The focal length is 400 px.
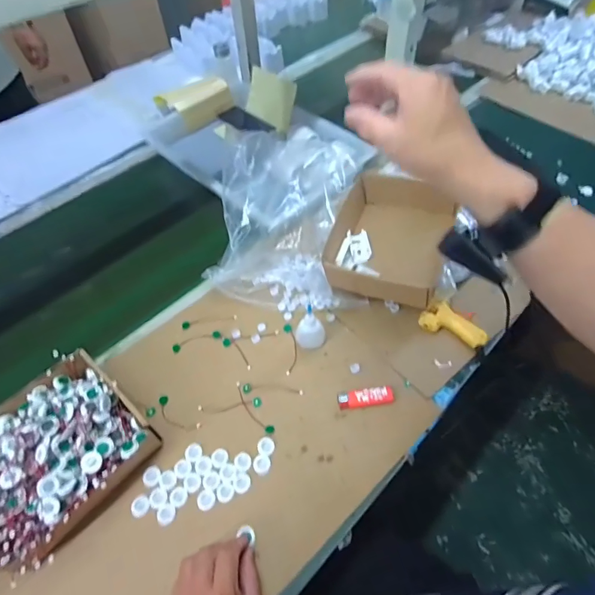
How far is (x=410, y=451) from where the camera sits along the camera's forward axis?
1.819 feet

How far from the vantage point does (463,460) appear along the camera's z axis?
1.219 meters

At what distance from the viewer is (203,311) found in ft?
2.268

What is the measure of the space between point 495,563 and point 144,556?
1017 mm

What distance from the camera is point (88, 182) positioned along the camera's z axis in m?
0.909

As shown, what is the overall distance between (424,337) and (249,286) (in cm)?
30.9

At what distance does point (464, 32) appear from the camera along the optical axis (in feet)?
3.864

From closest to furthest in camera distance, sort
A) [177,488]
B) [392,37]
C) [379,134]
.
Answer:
[379,134]
[177,488]
[392,37]

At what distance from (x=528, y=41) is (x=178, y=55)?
99.4cm

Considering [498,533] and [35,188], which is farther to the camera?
[498,533]

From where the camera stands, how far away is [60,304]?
72.5 cm

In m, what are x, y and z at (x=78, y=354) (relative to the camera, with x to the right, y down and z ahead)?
(-0.316, 0.082, 0.577)

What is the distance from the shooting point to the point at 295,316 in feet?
2.217

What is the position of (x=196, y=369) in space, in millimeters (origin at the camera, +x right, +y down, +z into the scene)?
(-161, 113, 634)

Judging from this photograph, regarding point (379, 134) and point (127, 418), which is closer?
point (379, 134)

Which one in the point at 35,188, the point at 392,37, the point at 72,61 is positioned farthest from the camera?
the point at 72,61

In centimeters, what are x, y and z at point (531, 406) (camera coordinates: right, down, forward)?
(76.2, 35.4, 130.4)

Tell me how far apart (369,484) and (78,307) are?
1.952ft

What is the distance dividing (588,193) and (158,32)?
7.785ft

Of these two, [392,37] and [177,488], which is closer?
[177,488]

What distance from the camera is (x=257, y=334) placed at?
2.169 feet

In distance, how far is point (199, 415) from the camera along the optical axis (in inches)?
23.16

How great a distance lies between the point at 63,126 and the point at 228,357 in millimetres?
855
